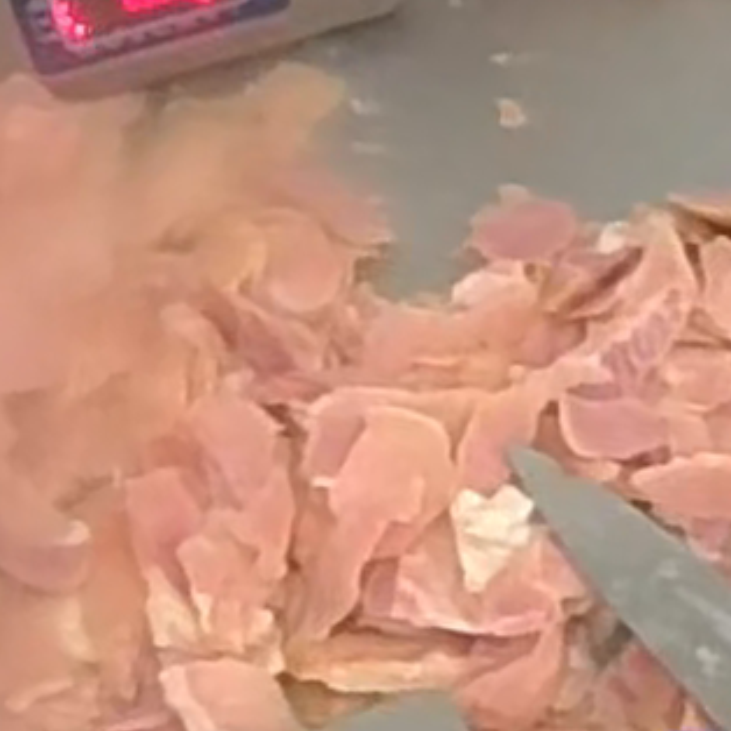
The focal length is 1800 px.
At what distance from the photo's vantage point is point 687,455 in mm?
725

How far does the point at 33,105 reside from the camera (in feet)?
2.678

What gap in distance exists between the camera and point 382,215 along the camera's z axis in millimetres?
815

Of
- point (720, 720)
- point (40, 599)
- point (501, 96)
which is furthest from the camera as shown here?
point (501, 96)

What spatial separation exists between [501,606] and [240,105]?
11.86 inches

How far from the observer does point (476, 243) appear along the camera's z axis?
799 millimetres

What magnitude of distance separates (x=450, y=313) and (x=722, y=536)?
0.496 feet

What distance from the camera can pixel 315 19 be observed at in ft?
2.840

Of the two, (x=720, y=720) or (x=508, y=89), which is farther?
(x=508, y=89)

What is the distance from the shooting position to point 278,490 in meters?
0.724

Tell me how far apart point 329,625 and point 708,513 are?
0.545 feet

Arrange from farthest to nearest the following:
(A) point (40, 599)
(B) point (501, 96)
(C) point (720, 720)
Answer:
(B) point (501, 96) → (A) point (40, 599) → (C) point (720, 720)

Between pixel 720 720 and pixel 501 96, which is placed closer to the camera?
pixel 720 720

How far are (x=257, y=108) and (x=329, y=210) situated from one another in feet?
0.245

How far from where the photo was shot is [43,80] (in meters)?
0.843

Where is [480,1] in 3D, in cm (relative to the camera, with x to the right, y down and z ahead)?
(5.7, -18.0, 88.8)

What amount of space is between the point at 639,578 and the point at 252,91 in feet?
1.062

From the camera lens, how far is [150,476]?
28.80 inches

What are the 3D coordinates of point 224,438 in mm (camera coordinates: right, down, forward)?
(-57, 30, 740)

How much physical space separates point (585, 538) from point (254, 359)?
0.167m

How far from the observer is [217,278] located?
0.775 m

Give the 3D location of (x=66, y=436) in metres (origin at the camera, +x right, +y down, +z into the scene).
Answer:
(-0.124, 0.030, 0.759)

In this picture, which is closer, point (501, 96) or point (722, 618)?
point (722, 618)
